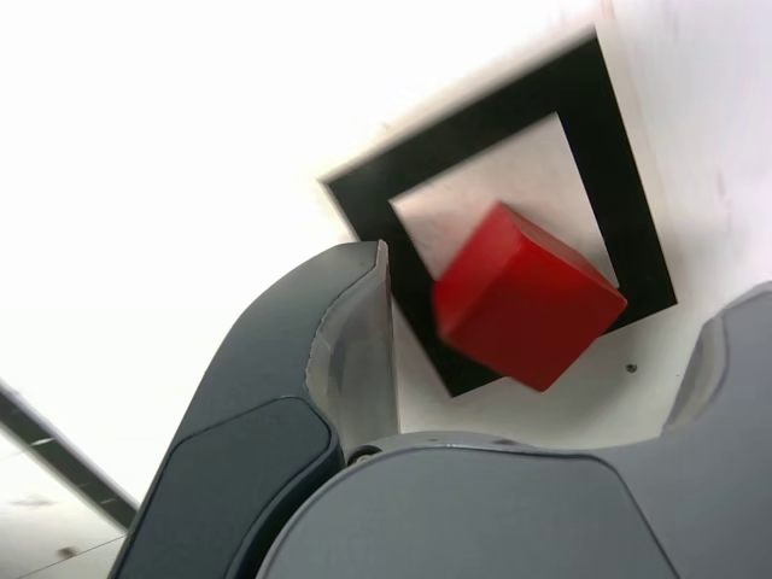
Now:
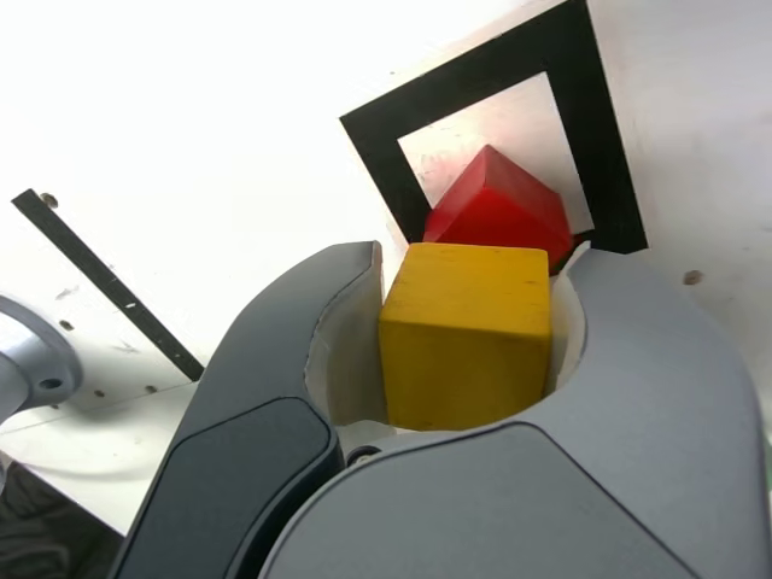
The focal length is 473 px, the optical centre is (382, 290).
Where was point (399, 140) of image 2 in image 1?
[391, 201]
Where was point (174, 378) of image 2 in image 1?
[99, 534]
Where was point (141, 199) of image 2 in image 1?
[59, 300]
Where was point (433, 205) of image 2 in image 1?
[437, 276]
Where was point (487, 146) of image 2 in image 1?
[499, 202]
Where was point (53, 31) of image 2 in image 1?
out of view
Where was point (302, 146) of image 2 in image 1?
[272, 218]
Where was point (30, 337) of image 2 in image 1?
out of view
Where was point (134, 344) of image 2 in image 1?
[44, 493]
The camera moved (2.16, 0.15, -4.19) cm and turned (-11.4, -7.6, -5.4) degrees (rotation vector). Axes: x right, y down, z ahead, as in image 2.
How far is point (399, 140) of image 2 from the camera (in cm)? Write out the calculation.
Match in image 1: (391, 201)
Lens distortion: small
Corrected for the turn = (391, 201) rotated by (11.4, 7.6, 5.4) degrees = (471, 101)
Disparity in x = 471 - 399 = 72 px
Pixels from centre = 471 - 382 = 89 px
Depth = (focal length × move right - pixels from centre × move ahead) / disparity = (473 × 2.16 - 89 × (-4.19)) / 72 = (1021.68 - (-372.91)) / 72 = 1394.59 / 72 = 19.4 cm
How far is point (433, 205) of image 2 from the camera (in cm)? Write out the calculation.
Match in image 1: (437, 276)
Lens distortion: small
Corrected for the turn = (437, 276) rotated by (11.4, 7.6, 5.4) degrees = (510, 187)
Disparity in x = 510 - 433 = 77 px
Pixels from centre = 510 - 382 = 128 px
Depth = (focal length × move right - pixels from centre × move ahead) / disparity = (473 × 2.16 - 128 × (-4.19)) / 77 = (1021.68 - (-536.32)) / 77 = 1558 / 77 = 20.2 cm
